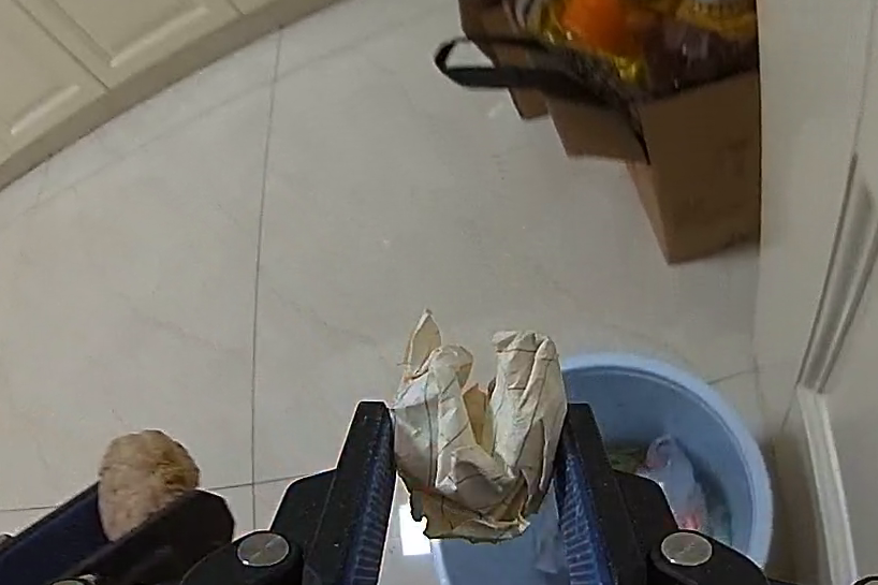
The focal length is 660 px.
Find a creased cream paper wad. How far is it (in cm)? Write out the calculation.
Position in the image: (477, 451)
Opposite edges: (393, 418), (555, 448)
Span in the image = sqrt((555 - 393)**2 + (448 - 418)**2) = 165 px
True span ~ 3.0 cm
Distance from the camera = focal length * true span / span in the image = 660 * 3.0 / 165 = 12.0 cm
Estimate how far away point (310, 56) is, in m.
1.27
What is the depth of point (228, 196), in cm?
116.5
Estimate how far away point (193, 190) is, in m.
1.21
